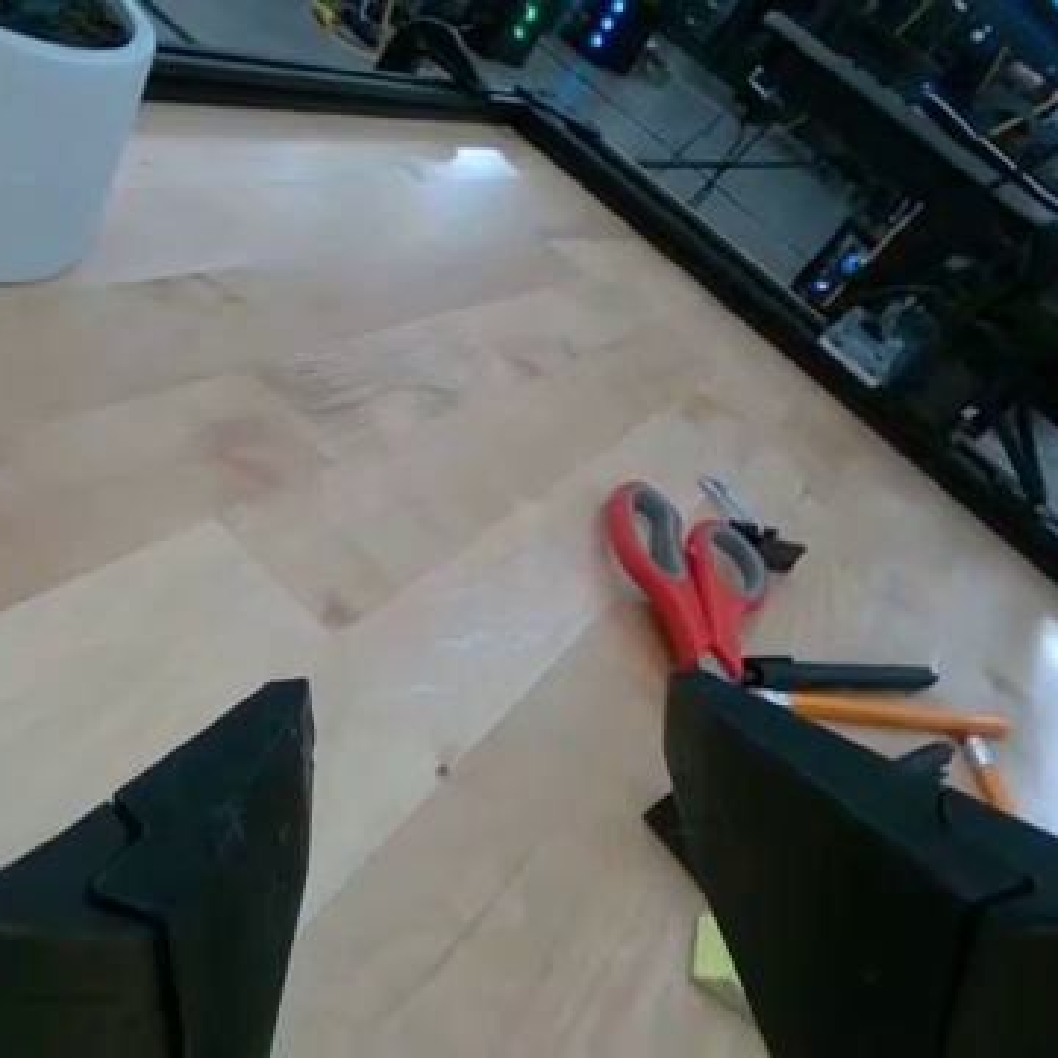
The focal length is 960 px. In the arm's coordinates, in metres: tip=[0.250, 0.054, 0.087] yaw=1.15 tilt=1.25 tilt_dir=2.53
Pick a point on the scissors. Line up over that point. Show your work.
Scissors: at (697, 574)
Going straight down, the gripper lands at: (174, 1010)
Offset right in the picture ~ 0.163 m
Offset up in the picture ~ 0.184 m
Picture right, in the arm's axes = (cos(yaw), sin(yaw)) = (cos(1.15), sin(1.15)) = (0.408, 0.913)
Picture up, in the arm's axes = (-sin(yaw), cos(yaw)) = (-0.913, 0.408)
Move = offset right * picture right + offset up * picture up = 0.163 * (0.408, 0.913) + 0.184 * (-0.913, 0.408) = (-0.101, 0.224) m
Goal = tip + move = (0.250, 0.054) + (-0.101, 0.224) = (0.149, 0.278) m
Length of the move = sqrt((-0.101)**2 + 0.224**2) = 0.246 m
Lined up already (within 0.02 m)? 0.246 >= 0.02, so no
